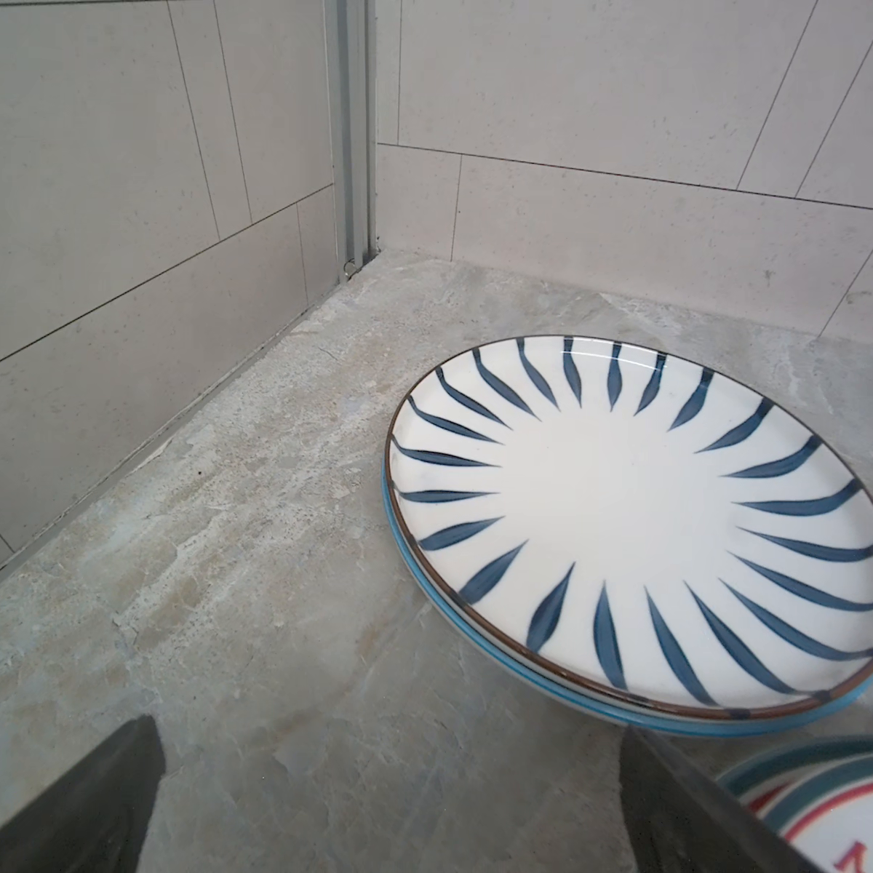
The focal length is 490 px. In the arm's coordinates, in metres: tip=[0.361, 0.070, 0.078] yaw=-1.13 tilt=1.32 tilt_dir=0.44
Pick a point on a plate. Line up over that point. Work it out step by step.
Plate: pixel (638, 529)
Spot straight below the gripper: (382, 854)
Offset right in the picture ~ 0.107 m
Offset up in the picture ~ 0.099 m
Picture right, in the arm's axes = (cos(yaw), sin(yaw)) = (cos(-1.13), sin(-1.13)) = (0.427, -0.904)
Picture up, in the arm's axes = (-sin(yaw), cos(yaw)) = (0.904, 0.427)
Move = offset right * picture right + offset up * picture up = 0.107 * (0.427, -0.904) + 0.099 * (0.904, 0.427) = (0.135, -0.054) m
New position = tip + move = (0.361, 0.070) + (0.135, -0.054) = (0.496, 0.016) m
Distance to move = sqrt(0.135**2 + (-0.054)**2) = 0.145 m
Lined up already (within 0.02 m)? 0.145 >= 0.02, so no
